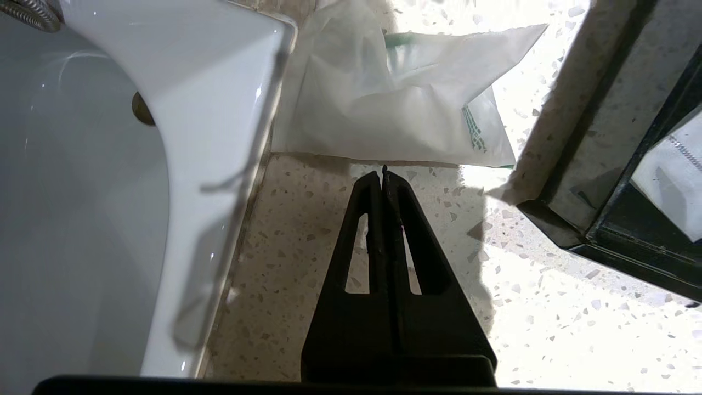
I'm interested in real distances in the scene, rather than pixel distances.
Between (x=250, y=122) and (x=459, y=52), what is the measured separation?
0.29 m

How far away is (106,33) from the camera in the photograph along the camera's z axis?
1.236ft

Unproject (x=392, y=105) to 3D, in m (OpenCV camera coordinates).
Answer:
(0.015, -0.034, 0.123)

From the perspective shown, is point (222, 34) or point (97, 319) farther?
point (97, 319)

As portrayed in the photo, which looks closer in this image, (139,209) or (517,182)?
(517,182)

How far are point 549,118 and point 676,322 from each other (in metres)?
0.11

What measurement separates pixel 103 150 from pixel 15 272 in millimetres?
434

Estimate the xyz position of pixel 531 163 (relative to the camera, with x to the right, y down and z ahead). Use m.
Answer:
(0.073, -0.016, 0.143)

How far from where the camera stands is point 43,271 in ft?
3.07

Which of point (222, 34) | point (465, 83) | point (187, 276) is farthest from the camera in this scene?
point (187, 276)

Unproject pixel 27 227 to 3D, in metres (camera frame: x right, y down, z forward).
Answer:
(-0.844, 0.064, 0.915)

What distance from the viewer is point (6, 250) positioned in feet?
3.04

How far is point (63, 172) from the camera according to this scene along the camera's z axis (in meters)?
0.89

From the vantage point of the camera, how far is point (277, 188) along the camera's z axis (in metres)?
0.15

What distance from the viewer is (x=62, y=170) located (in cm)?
88.4

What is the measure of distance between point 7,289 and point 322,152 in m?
1.25

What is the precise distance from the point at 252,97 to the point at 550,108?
30.9 cm

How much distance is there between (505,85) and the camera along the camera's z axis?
0.452 feet

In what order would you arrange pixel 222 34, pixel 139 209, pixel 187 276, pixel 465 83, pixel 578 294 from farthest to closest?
pixel 139 209 → pixel 187 276 → pixel 222 34 → pixel 578 294 → pixel 465 83

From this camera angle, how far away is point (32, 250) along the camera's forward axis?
36.45 inches

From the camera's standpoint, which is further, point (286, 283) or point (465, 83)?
point (286, 283)

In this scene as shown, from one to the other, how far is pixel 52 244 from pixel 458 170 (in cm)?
114.1

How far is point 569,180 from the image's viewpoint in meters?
0.13
